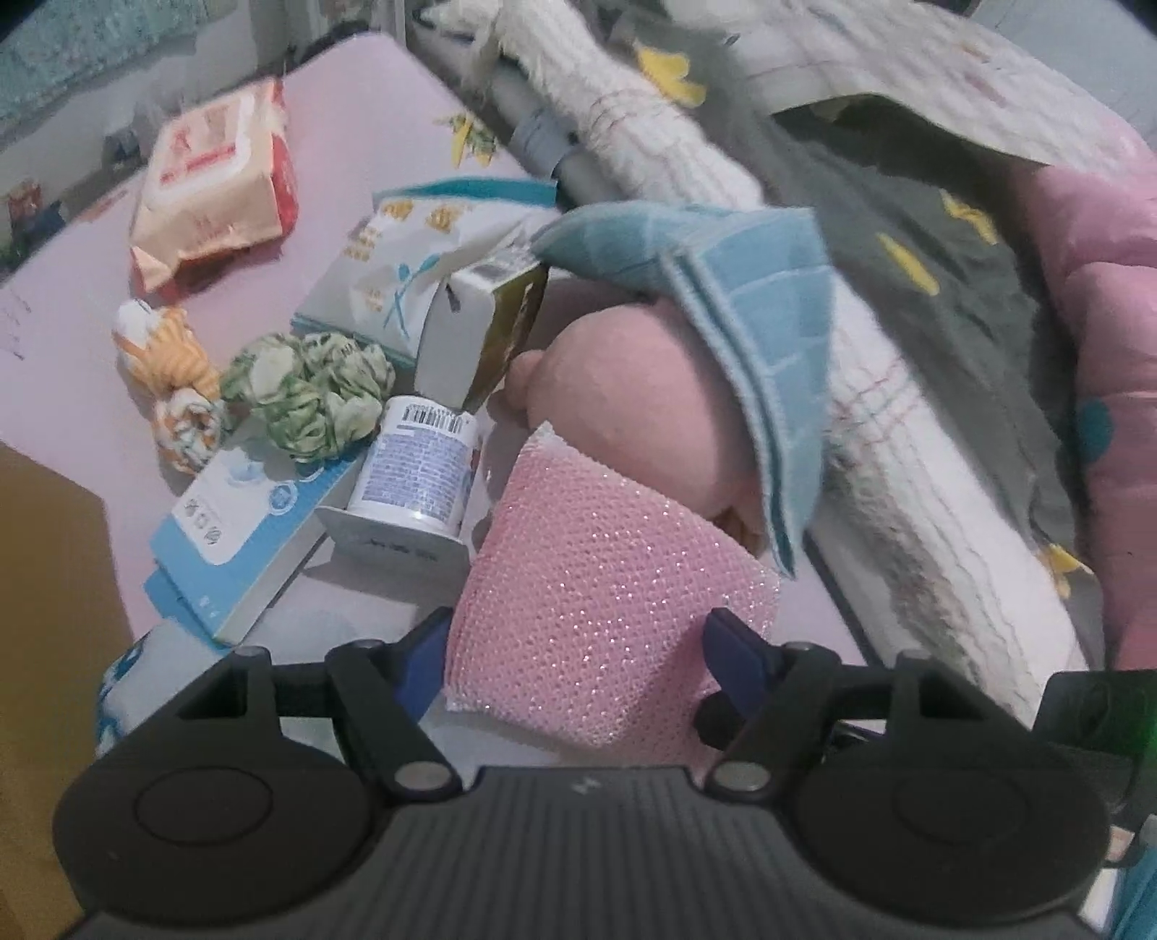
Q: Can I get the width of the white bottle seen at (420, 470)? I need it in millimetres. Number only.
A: 43
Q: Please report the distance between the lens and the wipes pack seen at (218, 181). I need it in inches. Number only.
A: 9.1
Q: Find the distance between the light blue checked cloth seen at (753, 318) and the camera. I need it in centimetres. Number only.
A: 18.3
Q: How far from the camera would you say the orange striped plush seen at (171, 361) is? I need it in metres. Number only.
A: 0.204
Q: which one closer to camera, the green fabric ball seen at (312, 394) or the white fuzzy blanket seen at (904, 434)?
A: green fabric ball
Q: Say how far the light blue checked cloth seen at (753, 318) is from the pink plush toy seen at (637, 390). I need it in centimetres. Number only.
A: 5.1
